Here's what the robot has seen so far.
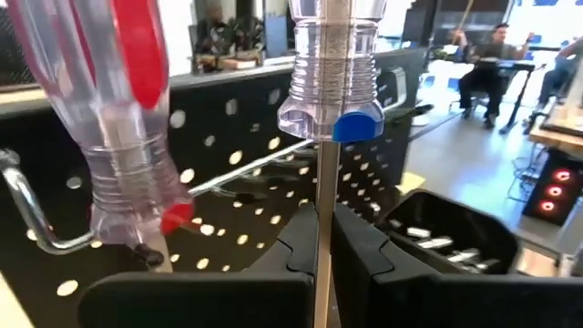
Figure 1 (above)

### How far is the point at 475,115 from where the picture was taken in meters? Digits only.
3.9

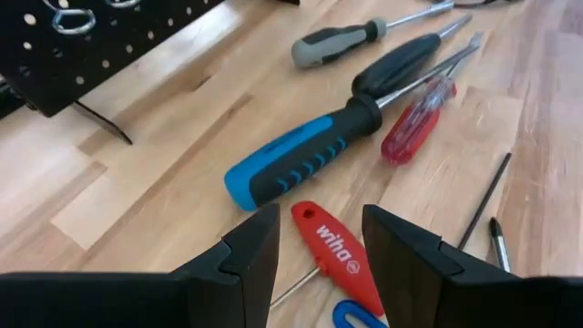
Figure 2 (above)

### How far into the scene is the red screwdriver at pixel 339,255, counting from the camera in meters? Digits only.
0.2

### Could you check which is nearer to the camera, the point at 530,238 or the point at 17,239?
point at 530,238

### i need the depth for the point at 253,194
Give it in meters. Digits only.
0.2

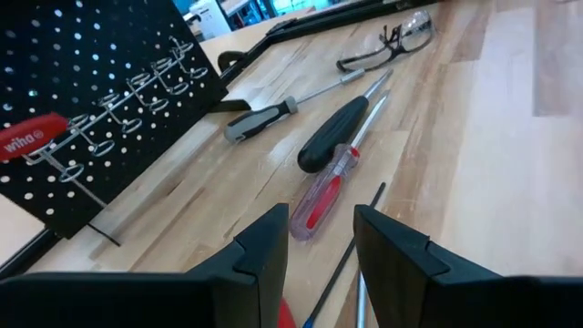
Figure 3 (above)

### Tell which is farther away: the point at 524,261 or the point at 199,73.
point at 199,73

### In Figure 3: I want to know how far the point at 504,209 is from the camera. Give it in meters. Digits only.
0.2

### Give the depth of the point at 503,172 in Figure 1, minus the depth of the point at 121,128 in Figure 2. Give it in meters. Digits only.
2.4

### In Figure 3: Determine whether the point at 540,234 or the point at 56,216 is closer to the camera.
point at 540,234

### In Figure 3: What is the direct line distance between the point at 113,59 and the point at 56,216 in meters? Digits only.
0.2

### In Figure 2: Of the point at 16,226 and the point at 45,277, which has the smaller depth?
point at 45,277

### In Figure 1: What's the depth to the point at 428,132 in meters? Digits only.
3.6

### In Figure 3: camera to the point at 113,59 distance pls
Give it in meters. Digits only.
0.4

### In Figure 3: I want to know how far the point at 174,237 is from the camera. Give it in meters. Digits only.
0.3

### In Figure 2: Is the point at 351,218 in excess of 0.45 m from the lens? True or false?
False.

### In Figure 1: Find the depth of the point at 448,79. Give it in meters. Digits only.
3.8

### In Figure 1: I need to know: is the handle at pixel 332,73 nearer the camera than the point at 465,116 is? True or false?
True.

